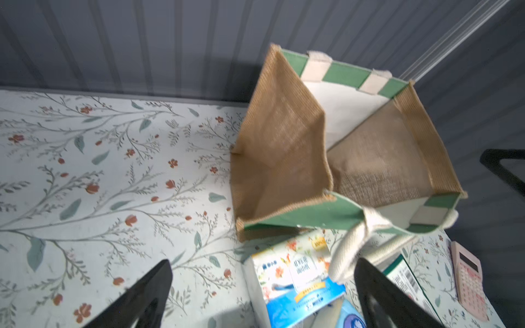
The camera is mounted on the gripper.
the canvas bag at (340, 157) lateral offset from jaws (centimeters) ... 16 right
